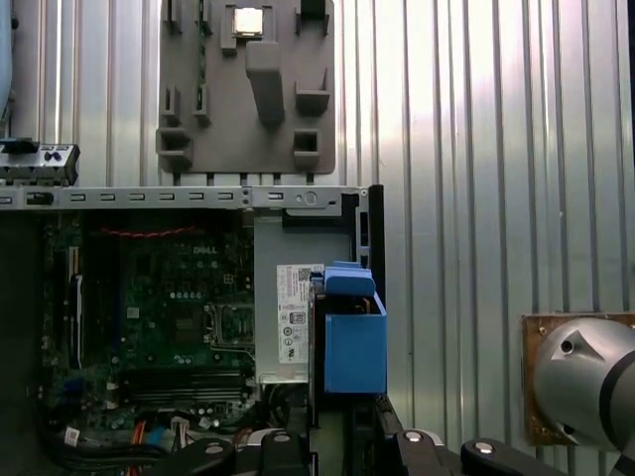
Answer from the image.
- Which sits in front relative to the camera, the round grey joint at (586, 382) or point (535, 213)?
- The round grey joint at (586, 382)
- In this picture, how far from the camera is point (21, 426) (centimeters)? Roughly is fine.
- ~40 cm
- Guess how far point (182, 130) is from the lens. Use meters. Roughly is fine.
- ~0.42 m
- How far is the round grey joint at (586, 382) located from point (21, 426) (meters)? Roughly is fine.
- ~0.59 m
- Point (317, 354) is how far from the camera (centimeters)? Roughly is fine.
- ~13 cm
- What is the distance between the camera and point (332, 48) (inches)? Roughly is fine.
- ~19 in
